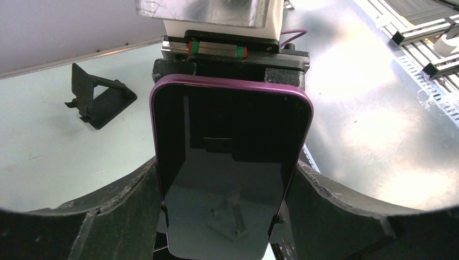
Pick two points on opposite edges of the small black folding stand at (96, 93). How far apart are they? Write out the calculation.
Actual size ~ 9.5 cm
Edges: (81, 119), (106, 78)
Apparent size = sqrt((106 - 81)**2 + (119 - 78)**2) = 48 px
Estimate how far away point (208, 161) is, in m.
0.115
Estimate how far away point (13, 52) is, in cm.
59.9
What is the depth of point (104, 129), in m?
0.499
